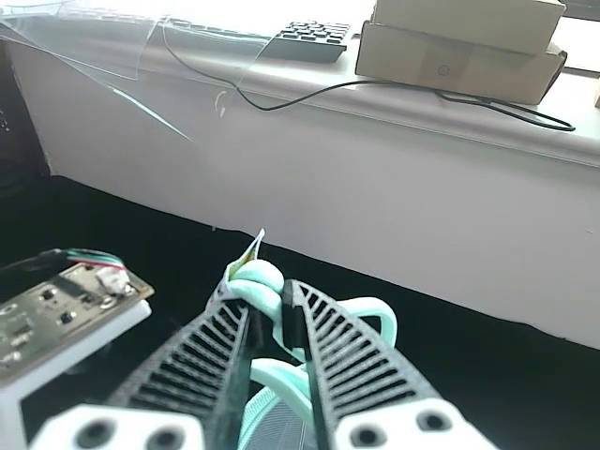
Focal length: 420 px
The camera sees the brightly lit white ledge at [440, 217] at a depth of 531 millimeters.
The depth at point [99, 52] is 535 millimeters.
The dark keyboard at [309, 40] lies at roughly 459 millimeters from the camera.
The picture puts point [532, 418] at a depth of 474 millimeters.
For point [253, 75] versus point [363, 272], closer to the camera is point [253, 75].
